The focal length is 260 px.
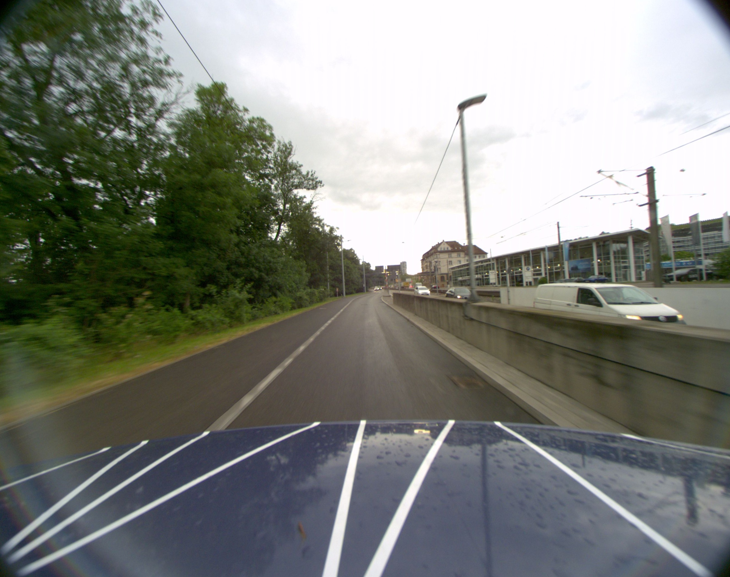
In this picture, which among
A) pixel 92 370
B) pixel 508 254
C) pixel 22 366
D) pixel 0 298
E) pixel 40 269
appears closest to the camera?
pixel 22 366

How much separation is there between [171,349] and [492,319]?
9.45 meters

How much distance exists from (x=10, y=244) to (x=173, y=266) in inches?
204

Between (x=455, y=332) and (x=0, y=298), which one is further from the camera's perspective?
(x=0, y=298)

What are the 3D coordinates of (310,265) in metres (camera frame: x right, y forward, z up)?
(-8.17, 39.02, 3.34)

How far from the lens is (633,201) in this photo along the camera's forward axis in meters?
15.0

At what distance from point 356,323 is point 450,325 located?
19.4 feet

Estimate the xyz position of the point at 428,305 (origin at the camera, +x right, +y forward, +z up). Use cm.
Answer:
(236, 971, -64)

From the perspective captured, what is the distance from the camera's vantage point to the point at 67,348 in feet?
17.5

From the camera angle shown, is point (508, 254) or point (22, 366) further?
point (508, 254)

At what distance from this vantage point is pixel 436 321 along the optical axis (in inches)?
347

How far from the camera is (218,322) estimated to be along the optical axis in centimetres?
1260

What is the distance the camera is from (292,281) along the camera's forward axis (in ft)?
78.9

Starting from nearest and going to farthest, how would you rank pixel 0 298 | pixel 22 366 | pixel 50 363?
pixel 22 366 → pixel 50 363 → pixel 0 298

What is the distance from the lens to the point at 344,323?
12.6m

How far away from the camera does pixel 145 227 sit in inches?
472

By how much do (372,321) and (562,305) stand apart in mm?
7840

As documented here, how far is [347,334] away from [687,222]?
154 ft

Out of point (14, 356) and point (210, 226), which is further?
point (210, 226)

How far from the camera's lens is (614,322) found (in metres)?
9.06

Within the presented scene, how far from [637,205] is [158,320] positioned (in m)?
24.5

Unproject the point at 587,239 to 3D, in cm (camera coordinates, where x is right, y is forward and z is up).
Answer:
(4485, 5305, 978)

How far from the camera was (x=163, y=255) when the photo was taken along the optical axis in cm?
1291
